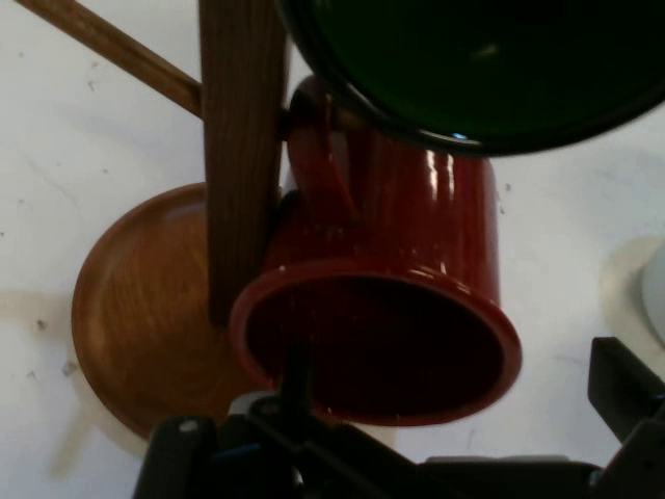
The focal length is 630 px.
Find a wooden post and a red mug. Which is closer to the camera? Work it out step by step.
Wooden post: pixel (243, 36), depth ≈ 16.1 cm
Red mug: pixel (379, 333), depth ≈ 27.2 cm
Comparison: 16.1 < 27.2
Answer: wooden post
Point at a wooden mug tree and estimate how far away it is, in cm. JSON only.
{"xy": [162, 278], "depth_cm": 30.3}
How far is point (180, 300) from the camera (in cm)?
29.7
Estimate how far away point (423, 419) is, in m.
0.24
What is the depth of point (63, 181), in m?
0.35
